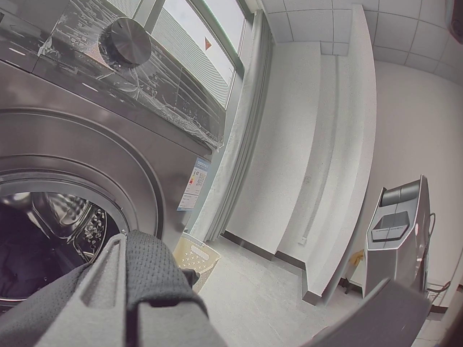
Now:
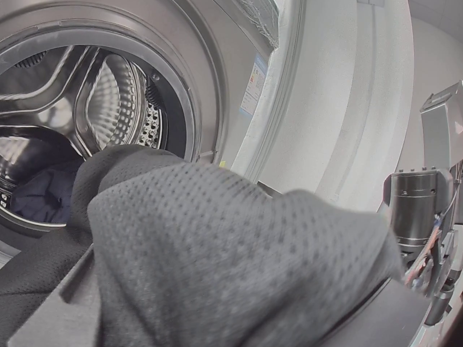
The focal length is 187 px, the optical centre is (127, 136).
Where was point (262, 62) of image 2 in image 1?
[204, 161]
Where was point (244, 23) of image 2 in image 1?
[184, 137]
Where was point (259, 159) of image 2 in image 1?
[225, 210]
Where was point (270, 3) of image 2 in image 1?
[217, 104]
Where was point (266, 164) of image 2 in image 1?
[232, 214]
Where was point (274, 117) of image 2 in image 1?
[237, 170]
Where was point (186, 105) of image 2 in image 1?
[119, 220]
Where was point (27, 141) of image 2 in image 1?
out of view
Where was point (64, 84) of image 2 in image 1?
hidden
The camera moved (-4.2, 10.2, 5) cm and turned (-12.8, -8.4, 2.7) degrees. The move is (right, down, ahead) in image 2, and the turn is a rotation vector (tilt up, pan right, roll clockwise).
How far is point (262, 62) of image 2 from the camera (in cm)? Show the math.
Same point in image 1: (204, 161)
Lens distortion: too large to triangulate
Estimated depth ~ 28.8 cm
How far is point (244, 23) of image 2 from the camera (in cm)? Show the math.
Same point in image 1: (184, 137)
Lens distortion: too large to triangulate
Estimated depth ~ 22.9 cm
